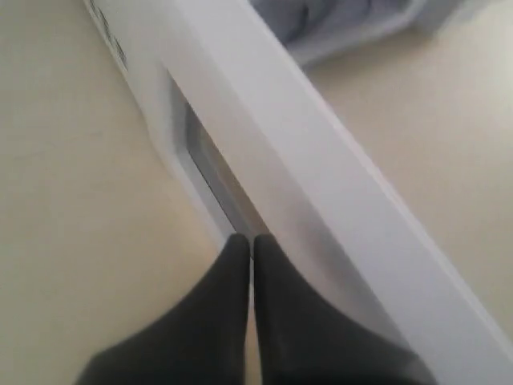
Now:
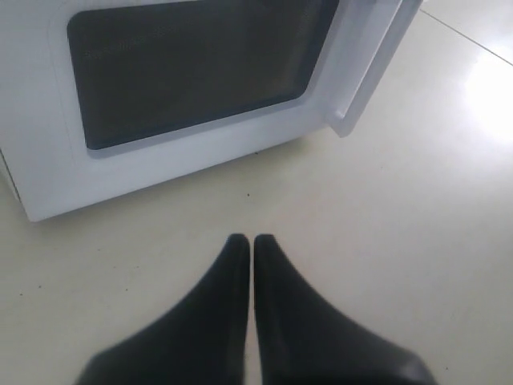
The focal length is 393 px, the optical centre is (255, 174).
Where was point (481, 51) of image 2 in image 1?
out of view
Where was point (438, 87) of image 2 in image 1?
out of view
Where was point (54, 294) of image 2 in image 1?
[177, 209]
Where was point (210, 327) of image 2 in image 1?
on the gripper
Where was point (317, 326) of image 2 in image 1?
on the gripper
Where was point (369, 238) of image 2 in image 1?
[458, 191]
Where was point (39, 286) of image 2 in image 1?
[165, 201]
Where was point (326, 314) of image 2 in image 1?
on the gripper
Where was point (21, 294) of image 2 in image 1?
[152, 206]
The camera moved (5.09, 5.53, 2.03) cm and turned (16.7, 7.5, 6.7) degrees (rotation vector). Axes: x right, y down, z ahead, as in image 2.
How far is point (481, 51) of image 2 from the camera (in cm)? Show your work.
In image 1: out of view, so can't triangulate
Depth by eye ≈ 73.7 cm
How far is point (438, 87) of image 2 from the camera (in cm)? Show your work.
In image 1: out of view, so can't triangulate
Depth by eye ≈ 62.9 cm
